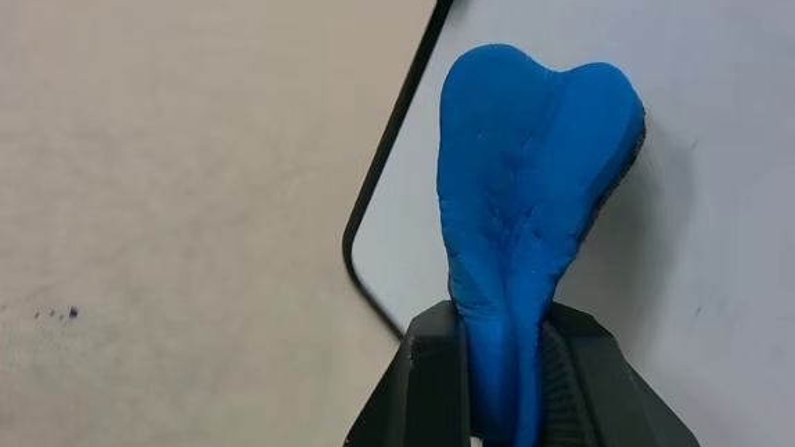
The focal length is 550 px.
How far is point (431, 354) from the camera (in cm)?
7.5
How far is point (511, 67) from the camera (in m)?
0.102
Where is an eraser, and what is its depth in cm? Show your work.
Pixel: (533, 205)
Opposite edges: (482, 441), (551, 69)
Size in pixels = sqrt((551 - 482)^2 + (441 - 69)^2) = 378 px
Actual size ≈ 6.8 cm
Depth = focal length * actual size / size in pixels = 550 * 6.8 / 378 = 9.9 cm
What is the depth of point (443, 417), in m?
0.066
